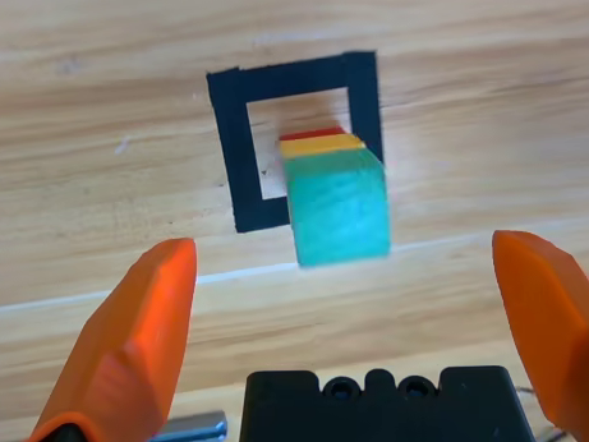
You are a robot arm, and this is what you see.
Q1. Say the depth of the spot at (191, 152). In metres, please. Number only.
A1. 0.316

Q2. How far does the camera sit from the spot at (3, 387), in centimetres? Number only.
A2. 36.5

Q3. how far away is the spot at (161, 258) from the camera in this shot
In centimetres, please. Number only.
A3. 12.1

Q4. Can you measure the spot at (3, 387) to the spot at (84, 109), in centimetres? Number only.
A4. 21.4

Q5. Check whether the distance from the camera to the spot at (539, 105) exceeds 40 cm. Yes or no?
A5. no

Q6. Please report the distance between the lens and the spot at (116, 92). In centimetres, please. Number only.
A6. 30.2

